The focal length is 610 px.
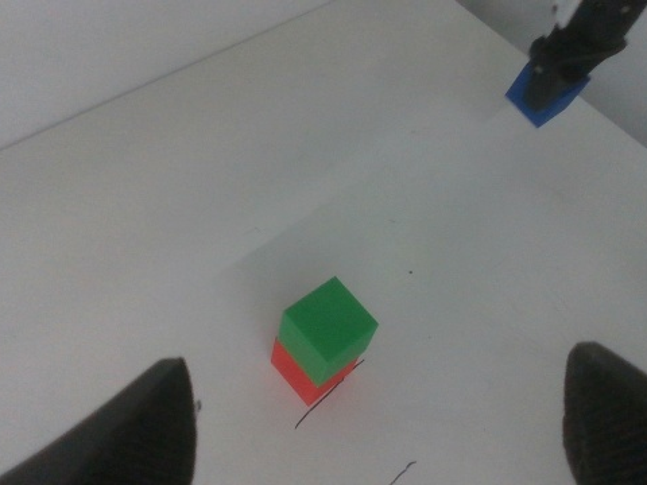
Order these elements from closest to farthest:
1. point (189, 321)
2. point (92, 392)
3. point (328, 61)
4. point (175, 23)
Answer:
point (92, 392), point (189, 321), point (175, 23), point (328, 61)

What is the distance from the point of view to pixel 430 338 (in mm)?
554

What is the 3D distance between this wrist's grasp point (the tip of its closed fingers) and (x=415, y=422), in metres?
0.414

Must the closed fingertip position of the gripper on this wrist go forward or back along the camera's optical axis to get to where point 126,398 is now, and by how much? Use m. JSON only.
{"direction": "back", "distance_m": 0.018}

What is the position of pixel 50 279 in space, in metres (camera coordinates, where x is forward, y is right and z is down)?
(0.550, -0.235, 0.032)

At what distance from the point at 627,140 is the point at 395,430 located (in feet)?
1.590

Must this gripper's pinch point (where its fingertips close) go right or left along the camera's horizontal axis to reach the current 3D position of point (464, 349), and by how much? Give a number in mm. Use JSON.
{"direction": "right", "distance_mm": 116}

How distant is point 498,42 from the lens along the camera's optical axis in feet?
2.683

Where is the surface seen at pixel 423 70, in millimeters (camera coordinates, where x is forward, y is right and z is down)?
(765, 127, -217)

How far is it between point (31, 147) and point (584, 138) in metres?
0.614

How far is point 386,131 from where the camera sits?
27.44 inches

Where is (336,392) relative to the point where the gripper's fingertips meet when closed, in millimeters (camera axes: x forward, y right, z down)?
(398, -2, 98)

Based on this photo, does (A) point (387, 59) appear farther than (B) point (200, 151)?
Yes

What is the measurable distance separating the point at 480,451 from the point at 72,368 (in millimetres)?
339

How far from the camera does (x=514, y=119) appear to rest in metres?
0.734

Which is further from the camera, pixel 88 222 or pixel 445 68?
pixel 445 68

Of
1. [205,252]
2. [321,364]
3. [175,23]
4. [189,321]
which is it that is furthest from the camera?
[175,23]

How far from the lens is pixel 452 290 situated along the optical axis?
0.587 metres

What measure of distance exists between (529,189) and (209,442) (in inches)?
16.88

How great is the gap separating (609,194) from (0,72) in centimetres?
62.3

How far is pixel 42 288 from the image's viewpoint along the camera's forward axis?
1.786ft

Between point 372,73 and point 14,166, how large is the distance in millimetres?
405

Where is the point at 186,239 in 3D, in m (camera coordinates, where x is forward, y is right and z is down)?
(0.589, -0.129, -0.003)

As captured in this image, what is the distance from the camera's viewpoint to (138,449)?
95mm

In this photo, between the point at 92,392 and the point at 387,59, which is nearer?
the point at 92,392

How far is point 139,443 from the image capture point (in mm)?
95

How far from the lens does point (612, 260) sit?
2.056 feet
